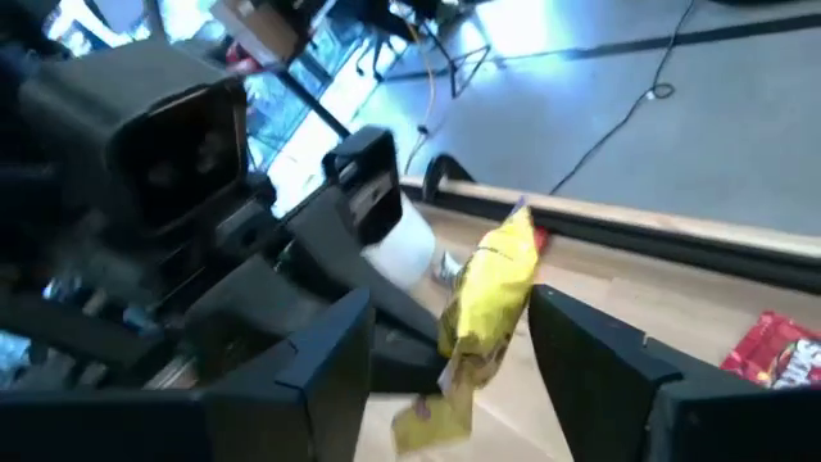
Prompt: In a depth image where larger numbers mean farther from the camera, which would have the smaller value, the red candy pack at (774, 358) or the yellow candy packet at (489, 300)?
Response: the yellow candy packet

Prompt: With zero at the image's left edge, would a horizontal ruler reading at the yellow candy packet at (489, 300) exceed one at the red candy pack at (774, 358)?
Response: no

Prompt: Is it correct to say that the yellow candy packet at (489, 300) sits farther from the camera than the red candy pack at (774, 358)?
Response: no

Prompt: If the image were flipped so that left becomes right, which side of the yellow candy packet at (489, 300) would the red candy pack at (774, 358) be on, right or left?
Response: left

